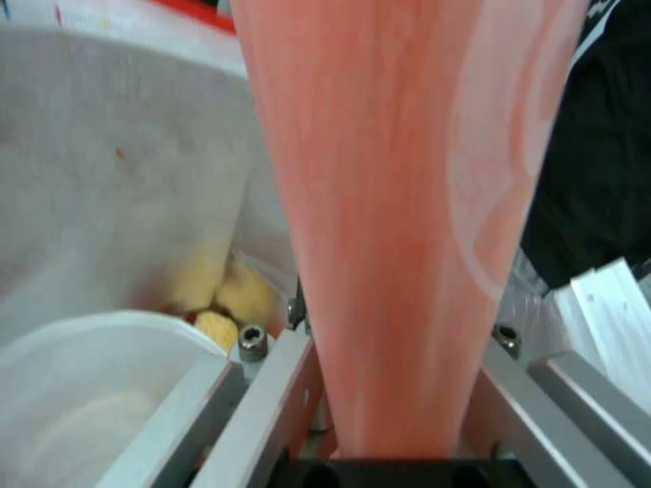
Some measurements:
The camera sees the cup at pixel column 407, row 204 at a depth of 0.05 m.
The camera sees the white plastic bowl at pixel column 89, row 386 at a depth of 0.29 m.
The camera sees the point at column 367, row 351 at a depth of 0.06 m.
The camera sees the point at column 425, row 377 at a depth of 0.07 m.
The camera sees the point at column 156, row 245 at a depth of 0.30 m.
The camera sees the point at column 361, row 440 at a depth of 0.07 m.
